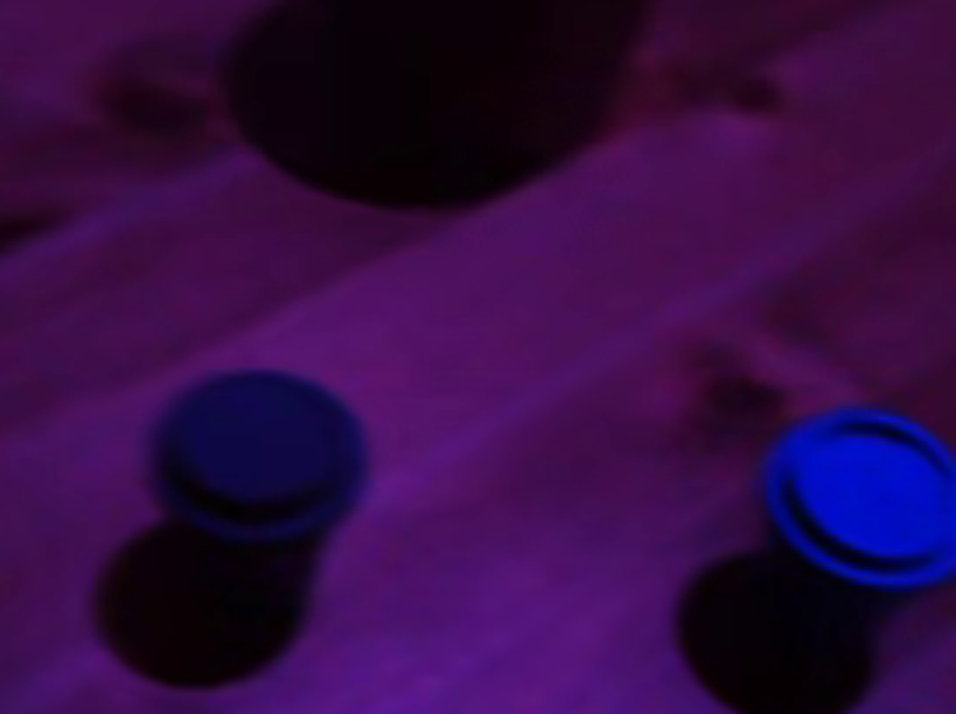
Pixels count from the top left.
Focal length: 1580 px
- blue capsule (x, y): [870, 523]
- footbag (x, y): not in view
